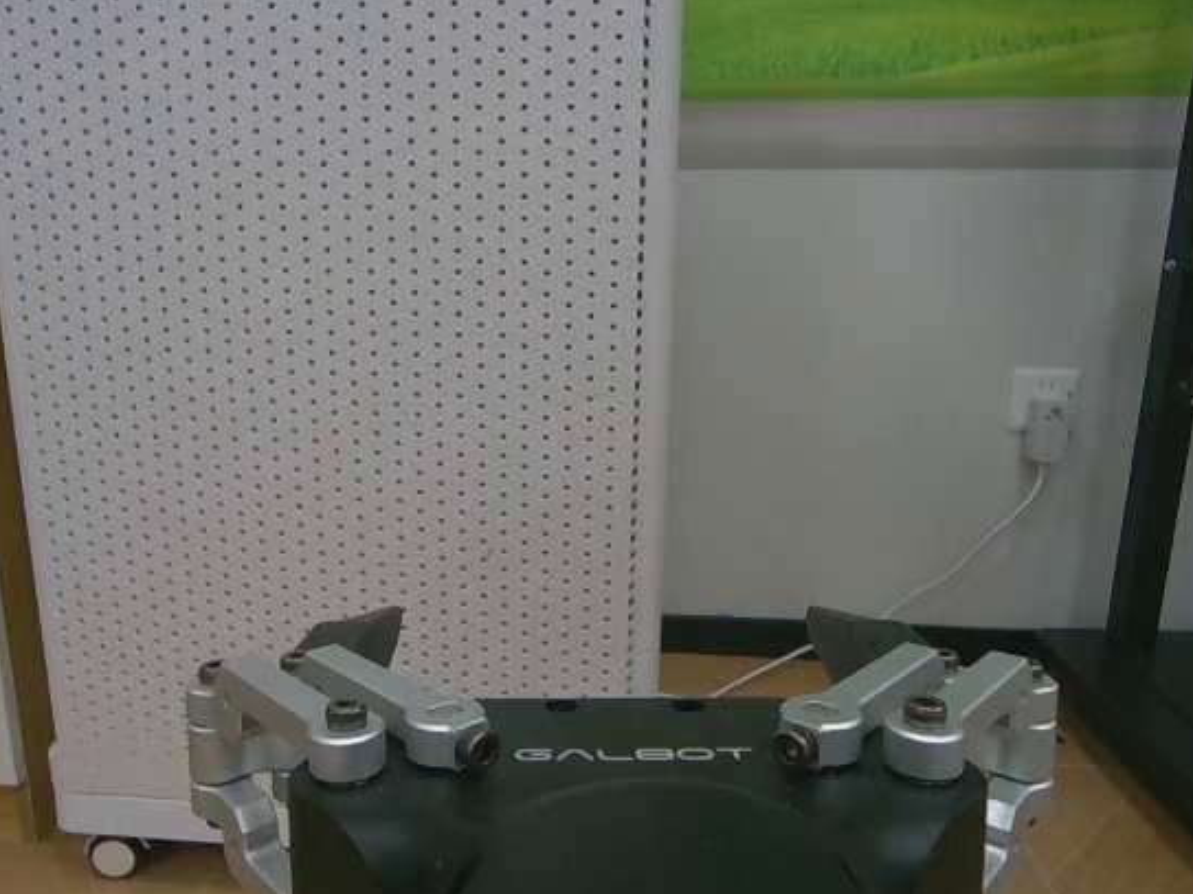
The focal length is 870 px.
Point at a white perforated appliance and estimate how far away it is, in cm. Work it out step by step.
Location: (315, 304)
Edges: (7, 359), (662, 359)
Span in the image = 662 − 7 = 655 px
Physical span ≈ 53.9 cm
Depth = focal length × physical span / span in the image = 870 × 53.9 / 655 = 71.6 cm
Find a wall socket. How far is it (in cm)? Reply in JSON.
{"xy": [1042, 414], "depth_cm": 112.5}
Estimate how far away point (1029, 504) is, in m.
1.183
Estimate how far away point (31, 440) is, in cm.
72.5
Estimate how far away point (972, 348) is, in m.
1.144
